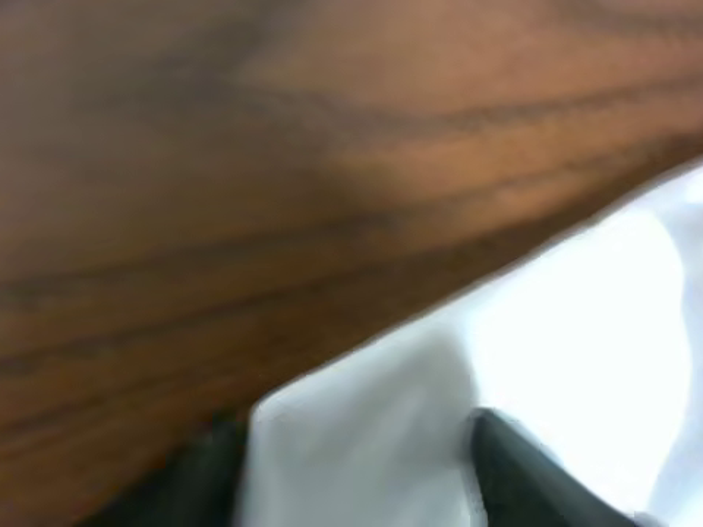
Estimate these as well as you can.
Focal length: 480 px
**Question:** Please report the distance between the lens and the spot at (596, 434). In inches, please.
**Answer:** 4.1 inches

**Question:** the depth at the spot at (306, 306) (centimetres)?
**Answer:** 10.5 centimetres

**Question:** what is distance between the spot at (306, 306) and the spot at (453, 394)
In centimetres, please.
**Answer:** 3.7 centimetres

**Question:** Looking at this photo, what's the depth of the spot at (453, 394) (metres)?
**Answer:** 0.103 metres

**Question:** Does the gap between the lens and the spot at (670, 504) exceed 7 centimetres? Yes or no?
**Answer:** yes

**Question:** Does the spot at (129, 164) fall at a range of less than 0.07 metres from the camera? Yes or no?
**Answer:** no

